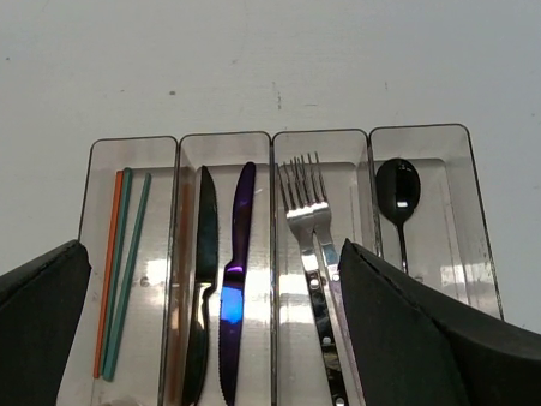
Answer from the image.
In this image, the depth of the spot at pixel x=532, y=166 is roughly 44 cm.
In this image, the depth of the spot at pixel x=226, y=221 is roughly 43 cm.
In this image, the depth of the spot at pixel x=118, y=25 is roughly 52 cm.
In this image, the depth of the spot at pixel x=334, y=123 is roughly 46 cm.
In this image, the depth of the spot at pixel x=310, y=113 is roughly 47 cm.
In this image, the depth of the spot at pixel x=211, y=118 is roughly 47 cm.
